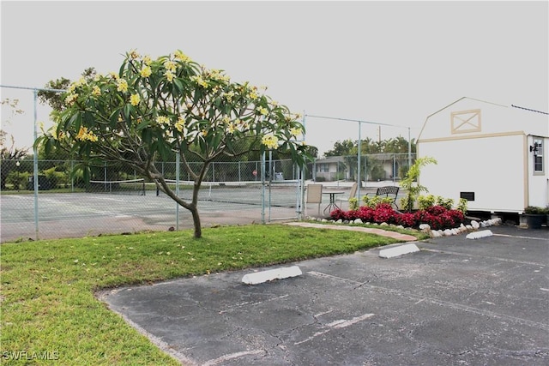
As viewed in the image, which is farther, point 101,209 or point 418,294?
point 101,209

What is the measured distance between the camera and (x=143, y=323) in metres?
3.86

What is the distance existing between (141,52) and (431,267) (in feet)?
17.7

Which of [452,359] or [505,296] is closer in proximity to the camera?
[452,359]

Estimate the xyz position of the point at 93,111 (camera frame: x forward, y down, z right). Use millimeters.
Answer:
(5340, -933, -2339)

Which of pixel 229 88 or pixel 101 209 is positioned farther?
pixel 101 209

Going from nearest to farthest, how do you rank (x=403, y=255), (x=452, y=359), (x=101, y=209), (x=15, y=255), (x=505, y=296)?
(x=452, y=359) < (x=505, y=296) < (x=15, y=255) < (x=403, y=255) < (x=101, y=209)

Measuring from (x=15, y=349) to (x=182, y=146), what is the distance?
3495 millimetres

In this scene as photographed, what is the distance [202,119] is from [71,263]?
2.78 meters

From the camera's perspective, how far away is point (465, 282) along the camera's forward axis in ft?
17.8

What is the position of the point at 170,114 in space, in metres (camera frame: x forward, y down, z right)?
(5.85, -0.97, -1.48)

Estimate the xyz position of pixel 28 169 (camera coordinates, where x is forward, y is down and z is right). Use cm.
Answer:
(1984, -66, -1183)

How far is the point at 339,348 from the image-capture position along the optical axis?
334 cm

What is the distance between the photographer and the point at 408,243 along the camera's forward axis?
27.7 ft

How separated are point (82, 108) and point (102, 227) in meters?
5.54

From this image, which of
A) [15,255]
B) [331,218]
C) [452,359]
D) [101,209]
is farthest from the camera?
[101,209]

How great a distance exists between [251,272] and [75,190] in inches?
577

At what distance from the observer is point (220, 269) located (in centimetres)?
598

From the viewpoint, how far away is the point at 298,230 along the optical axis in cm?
932

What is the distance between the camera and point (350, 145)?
48562 mm

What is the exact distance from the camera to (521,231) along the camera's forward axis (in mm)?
10172

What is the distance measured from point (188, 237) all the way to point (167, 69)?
10.9ft

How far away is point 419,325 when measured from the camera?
12.7ft
